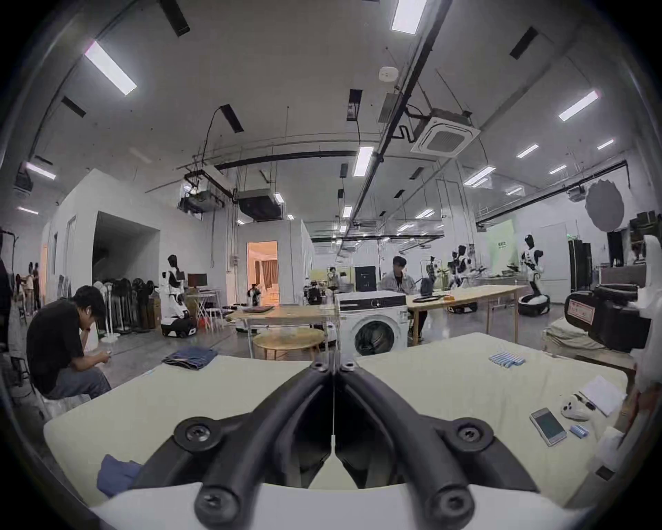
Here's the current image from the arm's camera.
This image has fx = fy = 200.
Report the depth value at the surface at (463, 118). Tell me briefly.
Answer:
7.4 feet.
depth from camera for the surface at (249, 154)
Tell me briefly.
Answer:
Estimated at 18.1 feet.
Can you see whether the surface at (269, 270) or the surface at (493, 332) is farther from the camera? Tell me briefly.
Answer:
Looks like the surface at (269, 270).
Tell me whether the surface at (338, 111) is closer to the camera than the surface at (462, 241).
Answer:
yes
